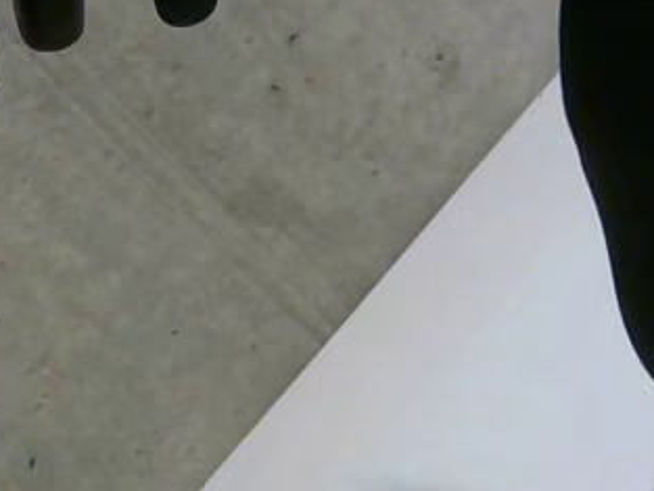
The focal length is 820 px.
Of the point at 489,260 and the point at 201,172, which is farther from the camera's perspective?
the point at 201,172

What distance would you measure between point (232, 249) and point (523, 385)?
0.924ft

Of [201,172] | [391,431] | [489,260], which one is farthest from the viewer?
[201,172]

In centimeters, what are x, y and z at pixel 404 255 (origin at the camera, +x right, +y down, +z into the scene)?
(5.5, 0.9, 61.9)

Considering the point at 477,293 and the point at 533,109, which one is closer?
the point at 477,293

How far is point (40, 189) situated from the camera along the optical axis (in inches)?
21.02

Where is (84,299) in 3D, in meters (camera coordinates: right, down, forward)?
(-0.163, 0.036, 0.538)

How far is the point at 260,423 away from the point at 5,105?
0.909 feet

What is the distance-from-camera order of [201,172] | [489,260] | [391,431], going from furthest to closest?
[201,172] > [489,260] > [391,431]

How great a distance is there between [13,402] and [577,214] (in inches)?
14.13

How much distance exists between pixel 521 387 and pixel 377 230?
0.290 m

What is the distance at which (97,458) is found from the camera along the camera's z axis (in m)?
0.531

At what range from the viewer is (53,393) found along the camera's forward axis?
0.524 meters

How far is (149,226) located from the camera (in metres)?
0.560

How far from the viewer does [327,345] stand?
0.592m

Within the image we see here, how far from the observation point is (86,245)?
54.2 cm

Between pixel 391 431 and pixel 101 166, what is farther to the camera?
pixel 101 166

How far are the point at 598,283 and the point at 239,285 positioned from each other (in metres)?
0.276

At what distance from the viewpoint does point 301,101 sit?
24.06 inches

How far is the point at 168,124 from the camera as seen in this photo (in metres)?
0.571

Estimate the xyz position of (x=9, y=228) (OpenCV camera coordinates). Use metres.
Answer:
(-0.209, -0.012, 0.523)

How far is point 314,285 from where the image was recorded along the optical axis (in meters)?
0.602

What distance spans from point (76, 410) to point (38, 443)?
0.033 metres
